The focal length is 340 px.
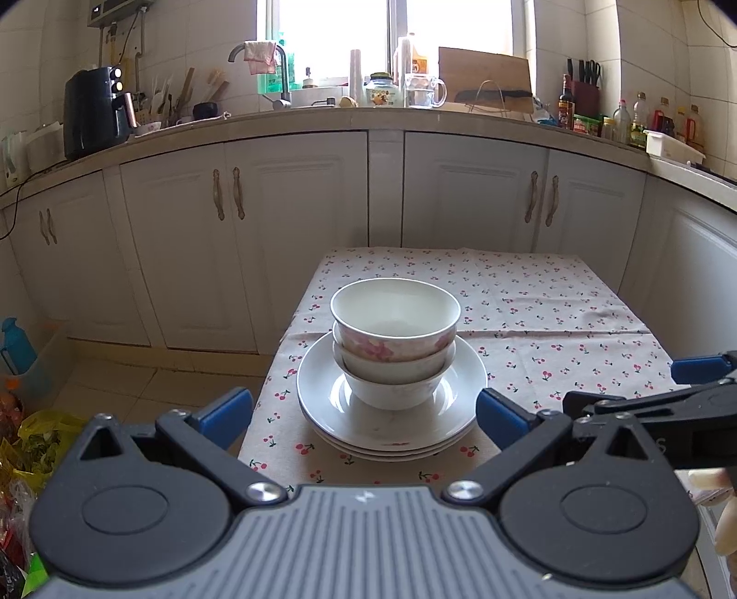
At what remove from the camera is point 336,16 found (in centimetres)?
101.5

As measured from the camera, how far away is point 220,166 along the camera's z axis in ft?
2.625

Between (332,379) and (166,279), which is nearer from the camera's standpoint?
(332,379)

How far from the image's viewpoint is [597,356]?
0.389 m

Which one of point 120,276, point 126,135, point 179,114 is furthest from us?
point 179,114

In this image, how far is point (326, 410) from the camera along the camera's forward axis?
1.003ft

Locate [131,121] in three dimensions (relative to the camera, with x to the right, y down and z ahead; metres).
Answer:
(-0.756, -0.609, 0.795)

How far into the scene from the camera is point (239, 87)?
1.083 metres

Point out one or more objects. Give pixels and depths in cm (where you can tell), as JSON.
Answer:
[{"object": "air fryer", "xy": [95, 111]}, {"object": "desk", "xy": [599, 323], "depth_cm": 45.5}, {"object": "cherry-print cloth", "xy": [530, 314], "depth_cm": 48.7}, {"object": "tap", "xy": [285, 78], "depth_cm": 98.3}, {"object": "cutting board", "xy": [484, 74], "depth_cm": 98.7}]

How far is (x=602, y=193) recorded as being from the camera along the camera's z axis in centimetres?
78.1

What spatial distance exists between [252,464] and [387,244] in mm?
724

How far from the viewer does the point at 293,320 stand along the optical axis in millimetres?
489

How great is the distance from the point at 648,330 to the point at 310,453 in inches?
21.59

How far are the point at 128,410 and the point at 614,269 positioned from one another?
1.756 meters

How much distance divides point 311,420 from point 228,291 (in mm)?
832

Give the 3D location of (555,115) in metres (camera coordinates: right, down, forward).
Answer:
(0.746, -0.760, 1.035)

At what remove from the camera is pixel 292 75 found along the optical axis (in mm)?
1098

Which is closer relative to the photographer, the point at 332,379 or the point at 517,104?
the point at 332,379
